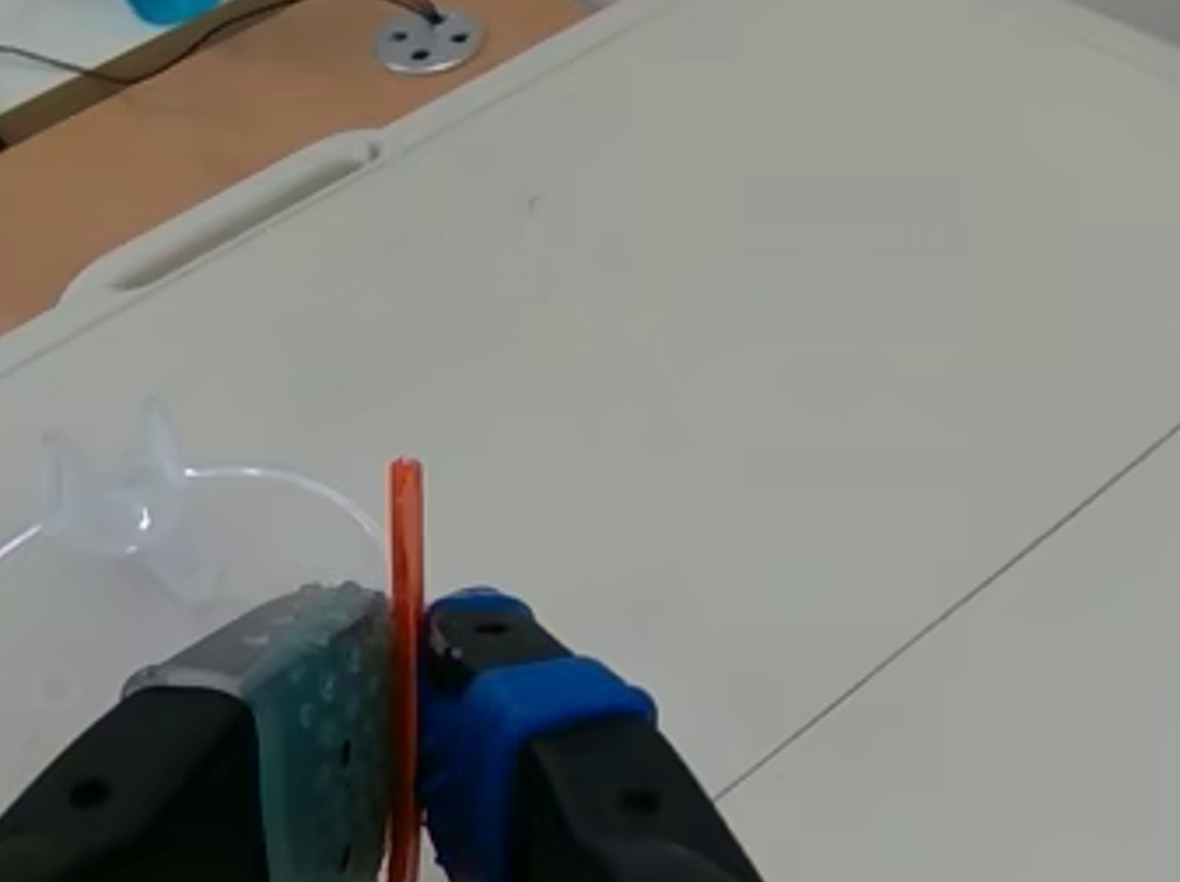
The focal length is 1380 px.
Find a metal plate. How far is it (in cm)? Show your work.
Pixel: (414, 43)
Edges: (376, 50), (483, 34)
Span in pixels = √((483 − 376)² + (50 − 34)²) = 108 px
Physical span ≈ 7.3 cm
Depth = focal length × physical span ÷ span in pixels = 1380 × 7.3 ÷ 108 = 93.3 cm
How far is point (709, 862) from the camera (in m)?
0.084
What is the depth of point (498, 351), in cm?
41.2
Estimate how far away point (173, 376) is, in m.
0.417
